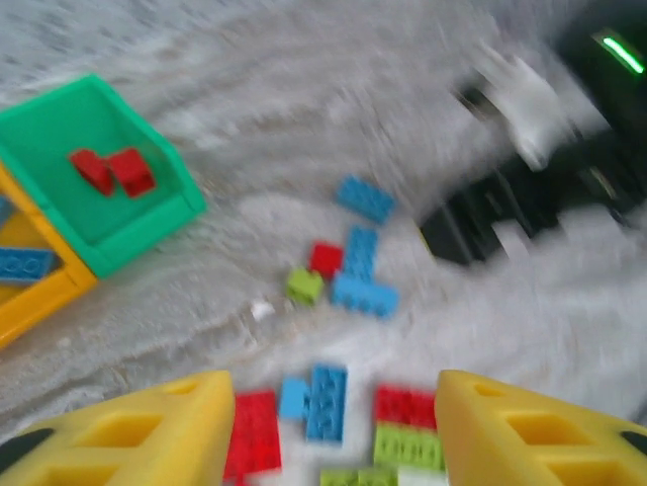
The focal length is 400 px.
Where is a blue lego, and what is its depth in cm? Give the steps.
Pixel: (358, 196)
Edge pixels: (340, 186), (391, 213)
Apparent span = sqrt((391 - 340)^2 + (213 - 186)^2) = 58 px
True span: about 6.4 cm
Distance from the camera = focal length * true span / apparent span = 400 * 6.4 / 58 = 44.1 cm
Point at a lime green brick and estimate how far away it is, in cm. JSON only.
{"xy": [400, 444], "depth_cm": 34.2}
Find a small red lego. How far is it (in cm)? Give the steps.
Pixel: (126, 164)
Edge pixels: (119, 152), (145, 191)
Apparent span = sqrt((145 - 119)^2 + (191 - 152)^2) = 47 px
True span: about 4.7 cm
Distance from the camera = focal length * true span / apparent span = 400 * 4.7 / 47 = 40.0 cm
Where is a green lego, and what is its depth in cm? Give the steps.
Pixel: (304, 289)
Edge pixels: (288, 280), (321, 291)
Apparent span = sqrt((321 - 288)^2 + (291 - 280)^2) = 35 px
True span: about 3.2 cm
Distance from the camera = focal length * true span / apparent span = 400 * 3.2 / 35 = 36.6 cm
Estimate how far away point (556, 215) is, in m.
0.258
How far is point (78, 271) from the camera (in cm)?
34.5
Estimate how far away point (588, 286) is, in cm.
44.6
